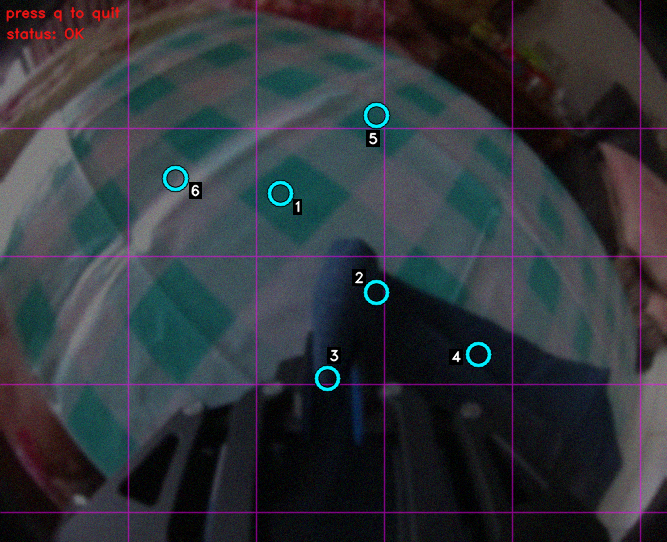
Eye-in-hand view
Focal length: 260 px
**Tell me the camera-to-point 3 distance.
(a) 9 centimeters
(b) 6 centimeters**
a

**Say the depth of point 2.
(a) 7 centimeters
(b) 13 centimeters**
b

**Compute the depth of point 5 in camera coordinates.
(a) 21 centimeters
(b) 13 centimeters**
a

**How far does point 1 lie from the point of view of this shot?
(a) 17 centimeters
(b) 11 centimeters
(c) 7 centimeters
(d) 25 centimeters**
a

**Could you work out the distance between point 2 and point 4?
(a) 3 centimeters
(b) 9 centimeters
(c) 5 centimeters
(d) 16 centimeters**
b

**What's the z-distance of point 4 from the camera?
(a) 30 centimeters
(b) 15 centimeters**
b

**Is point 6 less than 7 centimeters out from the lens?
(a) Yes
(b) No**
b

